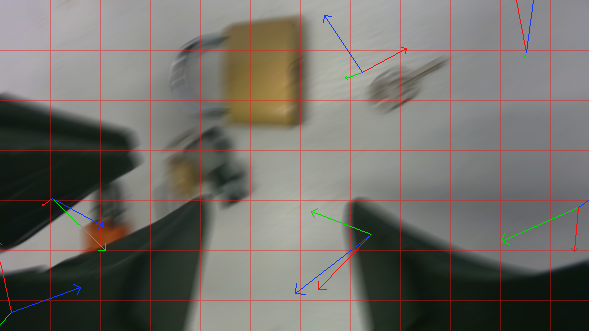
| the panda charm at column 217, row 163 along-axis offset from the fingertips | 6.9 cm. |
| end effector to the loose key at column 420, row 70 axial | 7.3 cm. |
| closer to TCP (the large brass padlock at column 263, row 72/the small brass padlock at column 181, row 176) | The large brass padlock. |
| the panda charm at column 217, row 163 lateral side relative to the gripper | Left. |
